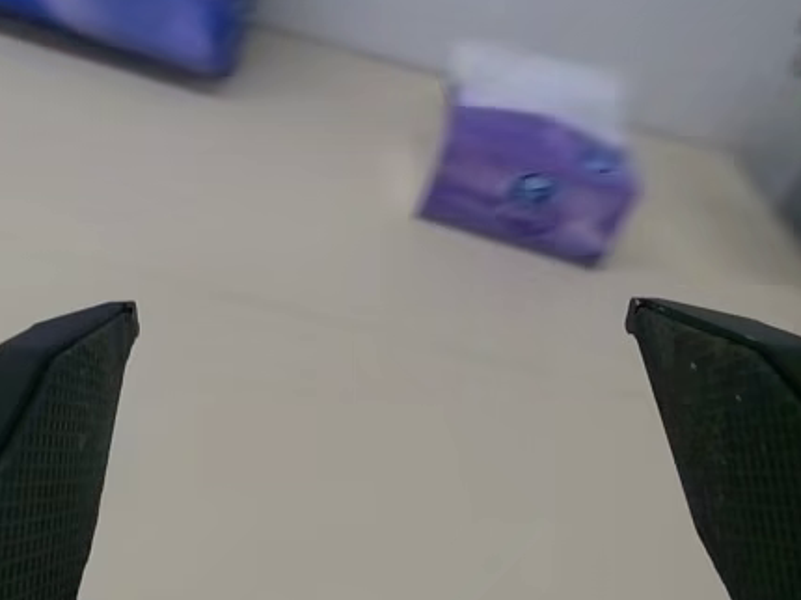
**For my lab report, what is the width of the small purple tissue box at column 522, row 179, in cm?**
8 cm.

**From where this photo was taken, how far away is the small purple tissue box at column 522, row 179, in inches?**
17 in.

